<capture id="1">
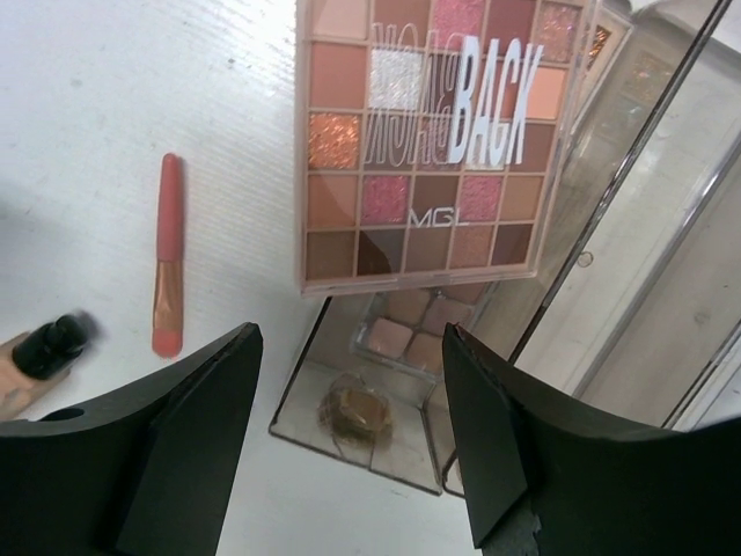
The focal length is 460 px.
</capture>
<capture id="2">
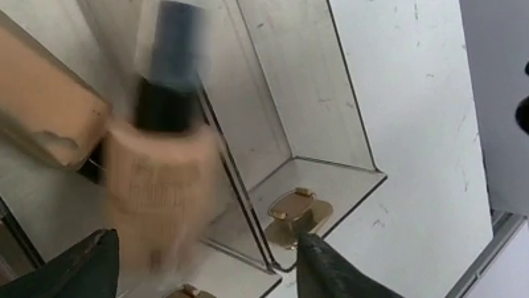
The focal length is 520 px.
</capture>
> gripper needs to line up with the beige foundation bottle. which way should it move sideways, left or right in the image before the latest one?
Left
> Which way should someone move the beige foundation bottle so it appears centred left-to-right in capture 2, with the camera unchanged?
Right
